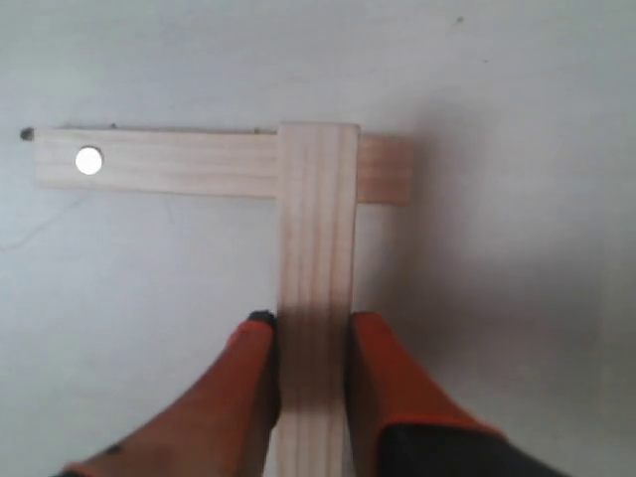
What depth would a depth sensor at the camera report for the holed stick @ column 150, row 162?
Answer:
~13.6 centimetres
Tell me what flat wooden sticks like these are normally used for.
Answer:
They are normally used for crafts, model making or simple construction.
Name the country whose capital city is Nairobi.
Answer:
Kenya
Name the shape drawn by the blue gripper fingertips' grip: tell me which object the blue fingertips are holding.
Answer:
The fingertips are orange-red rather than blue, and they are holding a wooden stick.
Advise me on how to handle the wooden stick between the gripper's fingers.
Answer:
Grip it firmly by its sides without crushing it.
